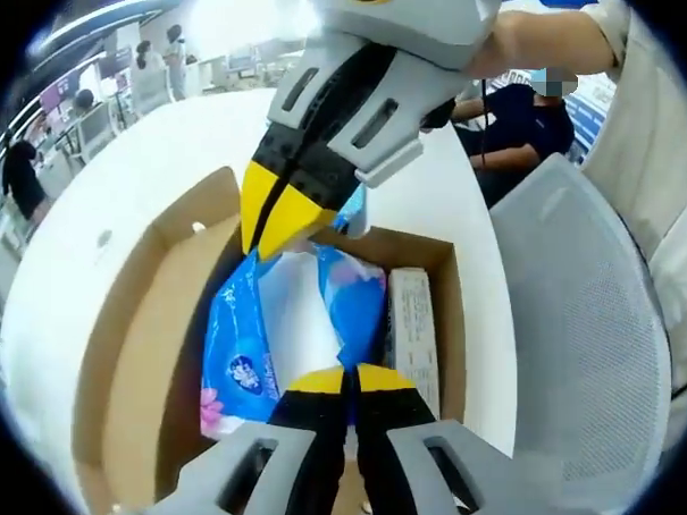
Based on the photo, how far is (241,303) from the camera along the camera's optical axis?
111mm

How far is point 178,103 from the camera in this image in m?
0.65

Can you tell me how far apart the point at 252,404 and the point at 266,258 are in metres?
0.07

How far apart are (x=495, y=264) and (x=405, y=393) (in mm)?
258

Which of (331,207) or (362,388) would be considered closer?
(362,388)

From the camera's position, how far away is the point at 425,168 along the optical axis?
0.38 m

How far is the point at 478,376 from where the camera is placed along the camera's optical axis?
0.18 m

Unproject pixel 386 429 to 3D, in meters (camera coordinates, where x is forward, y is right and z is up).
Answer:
(0.054, 0.012, -0.049)

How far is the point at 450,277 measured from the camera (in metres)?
0.15

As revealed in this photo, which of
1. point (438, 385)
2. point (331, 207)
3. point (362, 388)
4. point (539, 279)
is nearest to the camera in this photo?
point (362, 388)

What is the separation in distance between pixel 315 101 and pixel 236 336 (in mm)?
118

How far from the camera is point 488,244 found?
0.931ft

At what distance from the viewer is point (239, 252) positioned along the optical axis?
15.4cm

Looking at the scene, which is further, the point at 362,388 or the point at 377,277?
the point at 377,277

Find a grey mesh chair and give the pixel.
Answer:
(587, 329)

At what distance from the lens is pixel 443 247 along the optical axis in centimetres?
15.9

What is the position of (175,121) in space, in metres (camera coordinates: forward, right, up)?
(0.512, -0.520, 0.415)

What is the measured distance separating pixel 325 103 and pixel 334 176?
3.9 centimetres
